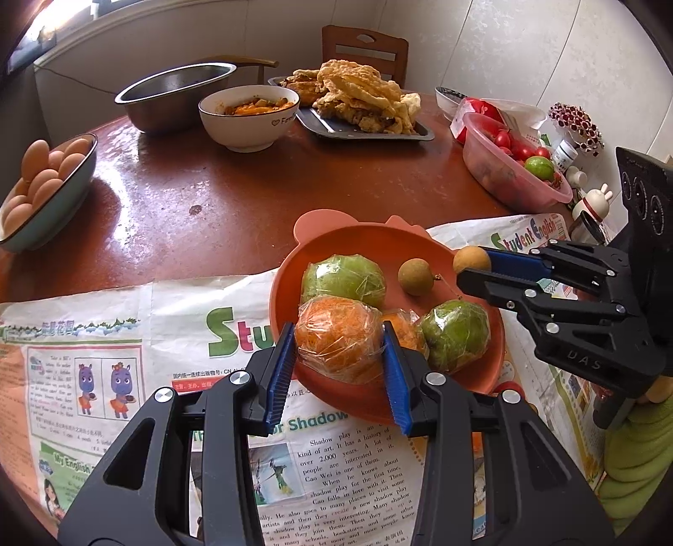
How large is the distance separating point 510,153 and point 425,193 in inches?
7.62

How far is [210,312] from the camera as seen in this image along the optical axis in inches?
5.84

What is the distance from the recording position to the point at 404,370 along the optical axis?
8.4cm

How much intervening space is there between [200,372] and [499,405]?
0.148 metres

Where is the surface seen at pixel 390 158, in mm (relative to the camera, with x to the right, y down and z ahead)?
(69, -140, 303)

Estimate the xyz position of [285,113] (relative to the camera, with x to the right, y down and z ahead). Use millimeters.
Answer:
(-51, -156, 222)

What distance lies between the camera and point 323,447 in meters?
0.118

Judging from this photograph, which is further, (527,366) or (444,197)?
(444,197)

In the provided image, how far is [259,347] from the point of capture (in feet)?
0.474

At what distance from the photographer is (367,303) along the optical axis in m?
0.139

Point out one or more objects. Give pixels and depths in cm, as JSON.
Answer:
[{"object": "steel bowl", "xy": [176, 92], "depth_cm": 20.7}, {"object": "orange bear-shaped plate", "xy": [336, 248], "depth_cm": 17.8}, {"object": "wrapped orange", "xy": [332, 348], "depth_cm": 9.8}, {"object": "brown longan", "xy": [414, 276], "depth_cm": 17.1}]

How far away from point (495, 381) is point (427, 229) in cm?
15.0

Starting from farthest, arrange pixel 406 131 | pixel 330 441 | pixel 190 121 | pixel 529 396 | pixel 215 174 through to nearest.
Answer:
1. pixel 406 131
2. pixel 190 121
3. pixel 215 174
4. pixel 529 396
5. pixel 330 441

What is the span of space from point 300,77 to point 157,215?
341 millimetres

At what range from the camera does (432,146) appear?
354 mm

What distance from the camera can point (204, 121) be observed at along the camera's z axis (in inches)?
8.32

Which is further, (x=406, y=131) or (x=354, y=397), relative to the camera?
(x=406, y=131)

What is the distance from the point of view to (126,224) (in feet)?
0.587
